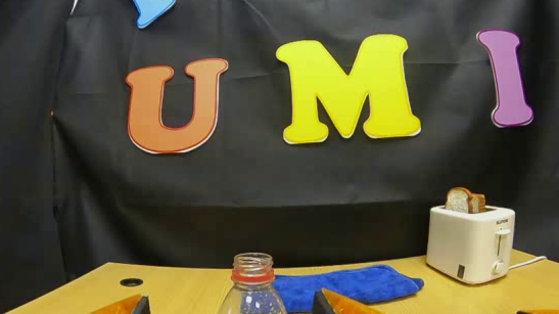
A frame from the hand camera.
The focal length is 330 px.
Input: closest to cam between the spot at (359, 160) and the spot at (71, 32)?
Output: the spot at (359, 160)
Input: More than 170 centimeters between the camera and the spot at (140, 39)?
Output: no
Input: What's the range from the camera to the spot at (399, 85)?
Output: 77.8 centimeters
Input: What's the camera's distance to the spot at (76, 169)?
Output: 81.5 centimeters
